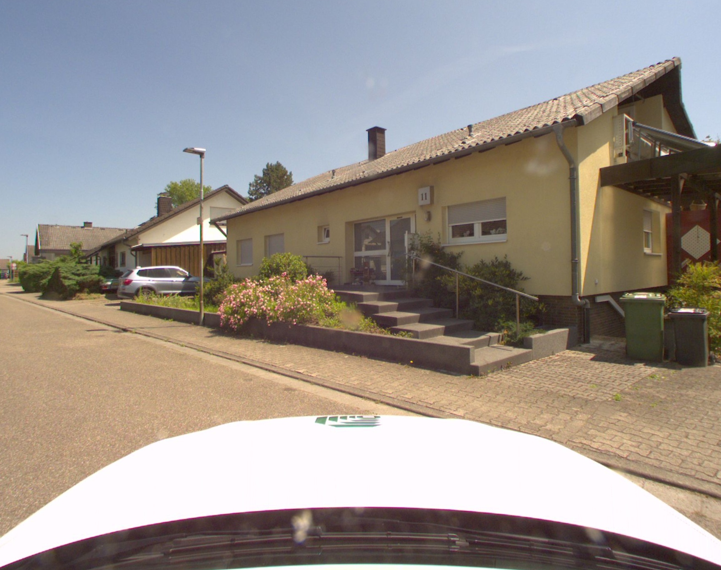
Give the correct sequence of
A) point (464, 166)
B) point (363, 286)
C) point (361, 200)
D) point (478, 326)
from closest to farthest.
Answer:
point (478, 326), point (464, 166), point (363, 286), point (361, 200)

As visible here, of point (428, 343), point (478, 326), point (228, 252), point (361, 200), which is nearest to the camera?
point (428, 343)

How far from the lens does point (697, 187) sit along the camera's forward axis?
352 inches

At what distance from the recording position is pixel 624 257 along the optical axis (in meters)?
9.47

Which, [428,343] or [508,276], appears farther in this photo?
[508,276]

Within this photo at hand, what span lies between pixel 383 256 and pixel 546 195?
17.5 feet

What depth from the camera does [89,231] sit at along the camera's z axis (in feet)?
159

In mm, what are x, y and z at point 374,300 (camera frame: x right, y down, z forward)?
(268, 300, 8488)

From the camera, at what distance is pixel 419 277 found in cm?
1015

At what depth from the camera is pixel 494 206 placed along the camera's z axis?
30.3ft

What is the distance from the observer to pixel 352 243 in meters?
13.1

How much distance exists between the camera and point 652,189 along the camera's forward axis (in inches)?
408

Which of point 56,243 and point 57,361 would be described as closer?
point 57,361

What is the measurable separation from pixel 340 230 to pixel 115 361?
8.04 meters

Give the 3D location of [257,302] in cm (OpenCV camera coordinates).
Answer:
(-234, 39, 899)

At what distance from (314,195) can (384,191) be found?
122 inches

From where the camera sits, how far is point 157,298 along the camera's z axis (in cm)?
1545

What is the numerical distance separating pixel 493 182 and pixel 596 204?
207 centimetres

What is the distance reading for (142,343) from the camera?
823 cm

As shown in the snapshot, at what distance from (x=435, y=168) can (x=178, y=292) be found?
11.3 meters

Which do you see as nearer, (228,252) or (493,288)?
(493,288)

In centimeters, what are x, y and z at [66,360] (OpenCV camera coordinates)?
(-488, 123, 649)

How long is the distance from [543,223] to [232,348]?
664 centimetres
